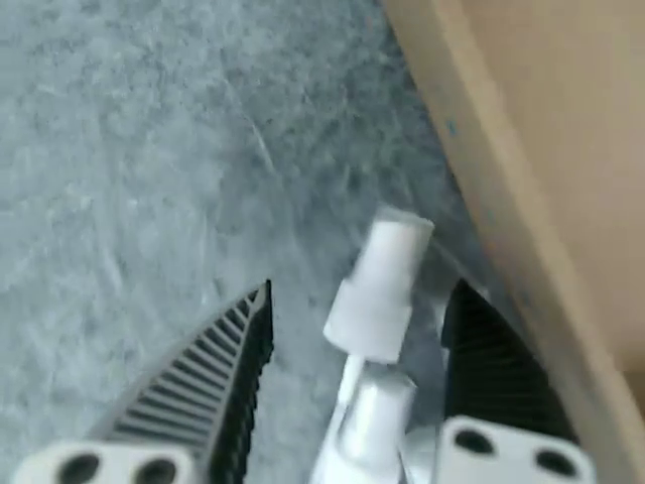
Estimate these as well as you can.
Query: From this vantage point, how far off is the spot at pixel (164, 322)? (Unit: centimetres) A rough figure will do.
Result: 17
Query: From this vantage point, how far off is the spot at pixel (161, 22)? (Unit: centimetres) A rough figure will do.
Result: 16
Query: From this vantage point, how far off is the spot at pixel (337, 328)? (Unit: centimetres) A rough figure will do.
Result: 13
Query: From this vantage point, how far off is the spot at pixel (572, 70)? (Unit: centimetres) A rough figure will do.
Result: 15
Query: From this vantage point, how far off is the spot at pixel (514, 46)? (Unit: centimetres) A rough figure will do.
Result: 15
